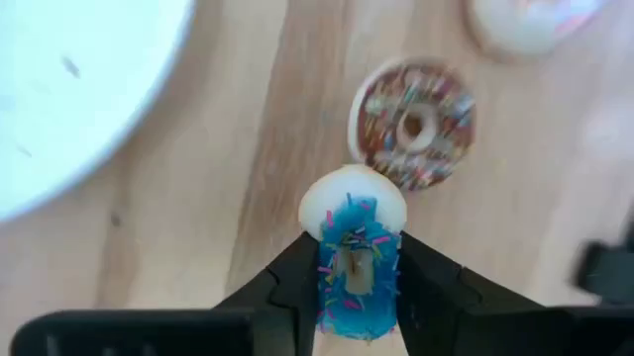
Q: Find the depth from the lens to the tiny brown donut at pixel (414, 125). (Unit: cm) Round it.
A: Roughly 12cm.
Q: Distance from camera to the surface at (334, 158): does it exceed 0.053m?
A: yes
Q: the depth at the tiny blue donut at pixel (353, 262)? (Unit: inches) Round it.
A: It's about 3in away.
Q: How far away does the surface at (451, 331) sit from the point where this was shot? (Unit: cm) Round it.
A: It's 6cm away.
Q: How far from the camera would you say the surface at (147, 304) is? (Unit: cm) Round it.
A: Looks like 12cm.
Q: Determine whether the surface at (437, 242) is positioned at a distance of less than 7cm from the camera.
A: no
